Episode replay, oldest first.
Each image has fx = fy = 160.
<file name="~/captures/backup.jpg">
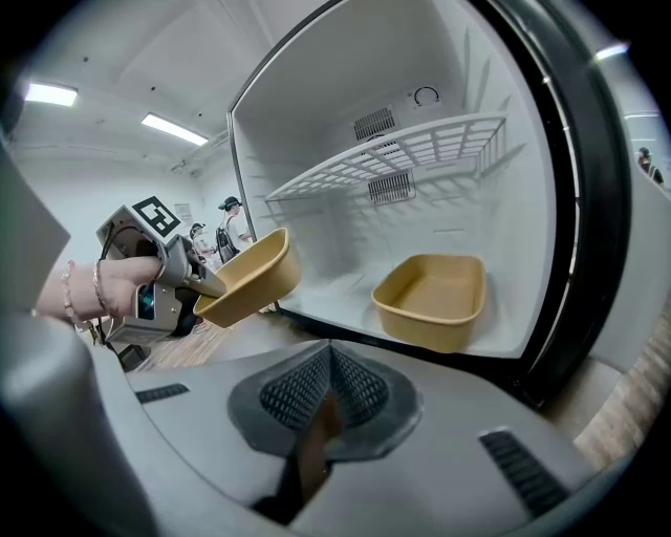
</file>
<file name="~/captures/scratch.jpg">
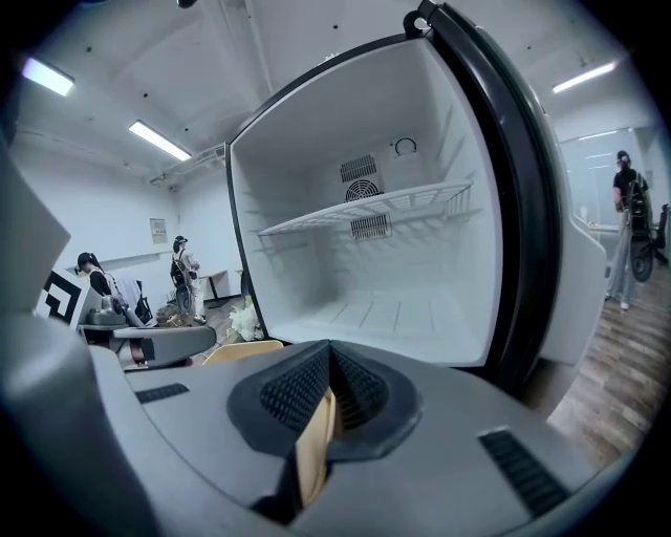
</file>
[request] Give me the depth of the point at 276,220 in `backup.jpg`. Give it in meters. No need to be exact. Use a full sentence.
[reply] Looking through the camera, the point at 276,220 in `backup.jpg` is about 0.31 m away.
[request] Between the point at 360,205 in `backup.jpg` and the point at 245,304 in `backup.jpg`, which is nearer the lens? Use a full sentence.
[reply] Of the point at 245,304 in `backup.jpg` and the point at 360,205 in `backup.jpg`, the camera is closer to the point at 245,304 in `backup.jpg`.
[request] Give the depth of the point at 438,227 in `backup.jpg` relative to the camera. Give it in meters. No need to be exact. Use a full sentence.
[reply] The point at 438,227 in `backup.jpg` lies at roughly 0.28 m from the camera.
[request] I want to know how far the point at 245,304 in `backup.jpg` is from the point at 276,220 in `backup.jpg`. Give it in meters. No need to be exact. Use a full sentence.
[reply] distance from the point at 245,304 in `backup.jpg` to the point at 276,220 in `backup.jpg` is roughly 0.19 m
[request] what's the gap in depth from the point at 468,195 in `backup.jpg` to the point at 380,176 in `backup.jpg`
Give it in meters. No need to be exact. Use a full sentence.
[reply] Relative to the point at 468,195 in `backup.jpg`, the point at 380,176 in `backup.jpg` is further back by 0.09 m.
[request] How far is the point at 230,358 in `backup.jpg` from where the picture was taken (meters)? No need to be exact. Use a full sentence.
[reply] The point at 230,358 in `backup.jpg` is at a depth of 0.25 m.
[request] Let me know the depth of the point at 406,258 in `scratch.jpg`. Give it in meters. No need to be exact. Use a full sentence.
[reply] The camera sees the point at 406,258 in `scratch.jpg` at a depth of 0.35 m.
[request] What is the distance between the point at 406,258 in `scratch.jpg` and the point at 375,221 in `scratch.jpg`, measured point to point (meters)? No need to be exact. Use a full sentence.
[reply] The Euclidean distance from the point at 406,258 in `scratch.jpg` to the point at 375,221 in `scratch.jpg` measures 0.11 m.
